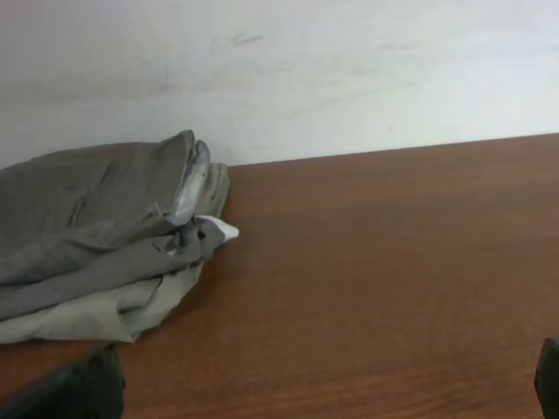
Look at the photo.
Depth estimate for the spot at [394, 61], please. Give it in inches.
22.0 inches
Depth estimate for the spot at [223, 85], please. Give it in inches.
22.9 inches
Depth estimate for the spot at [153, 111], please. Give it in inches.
23.7 inches
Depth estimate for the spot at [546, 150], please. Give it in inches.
21.7 inches
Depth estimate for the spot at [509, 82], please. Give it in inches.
22.3 inches
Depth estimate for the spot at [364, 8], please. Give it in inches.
20.8 inches
